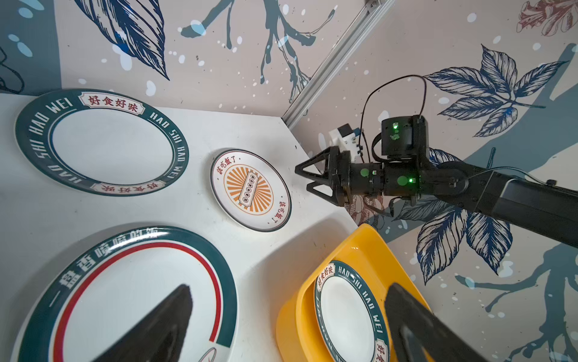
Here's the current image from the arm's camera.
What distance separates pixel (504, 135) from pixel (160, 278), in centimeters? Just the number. 68.2
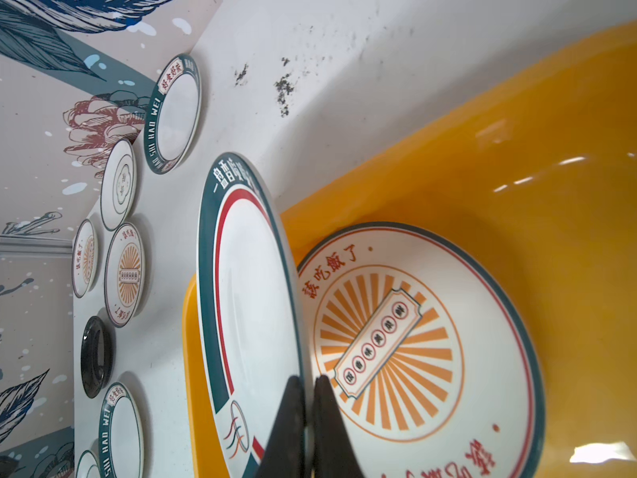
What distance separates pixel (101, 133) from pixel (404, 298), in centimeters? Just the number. 65.4
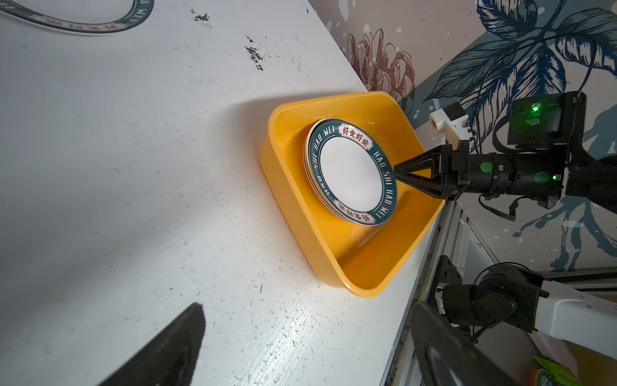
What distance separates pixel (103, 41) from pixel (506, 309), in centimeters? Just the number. 62.6
